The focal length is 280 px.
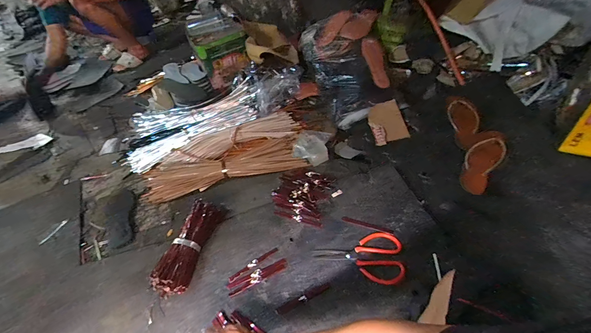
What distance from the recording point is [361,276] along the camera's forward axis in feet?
2.280

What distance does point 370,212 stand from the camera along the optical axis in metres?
0.800

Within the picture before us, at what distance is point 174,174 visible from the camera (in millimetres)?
955

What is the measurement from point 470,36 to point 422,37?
239mm

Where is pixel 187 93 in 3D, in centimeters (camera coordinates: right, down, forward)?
(-51.4, -34.6, 134.5)

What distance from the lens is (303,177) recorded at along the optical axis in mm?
909

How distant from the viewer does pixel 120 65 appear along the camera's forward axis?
1611mm

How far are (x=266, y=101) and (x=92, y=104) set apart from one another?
988mm

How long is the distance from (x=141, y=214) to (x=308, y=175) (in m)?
0.563

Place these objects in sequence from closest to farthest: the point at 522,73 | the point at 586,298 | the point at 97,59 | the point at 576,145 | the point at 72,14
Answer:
the point at 586,298 → the point at 576,145 → the point at 522,73 → the point at 72,14 → the point at 97,59

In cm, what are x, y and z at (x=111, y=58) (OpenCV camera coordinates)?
(-110.2, -64.8, 168.7)

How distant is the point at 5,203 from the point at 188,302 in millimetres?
897

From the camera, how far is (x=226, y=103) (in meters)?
1.182

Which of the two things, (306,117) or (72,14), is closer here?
(306,117)

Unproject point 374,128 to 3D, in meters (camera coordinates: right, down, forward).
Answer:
(0.284, -0.138, 1.022)

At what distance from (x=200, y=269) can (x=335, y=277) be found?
0.352m

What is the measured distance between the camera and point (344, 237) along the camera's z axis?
2.495ft

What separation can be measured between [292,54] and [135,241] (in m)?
0.969

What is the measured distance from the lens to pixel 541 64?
3.207 feet

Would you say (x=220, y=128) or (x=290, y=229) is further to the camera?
(x=220, y=128)

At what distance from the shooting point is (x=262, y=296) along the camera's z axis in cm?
69.4

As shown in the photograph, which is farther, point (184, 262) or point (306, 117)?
point (306, 117)

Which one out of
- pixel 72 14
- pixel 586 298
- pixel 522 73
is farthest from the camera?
pixel 72 14
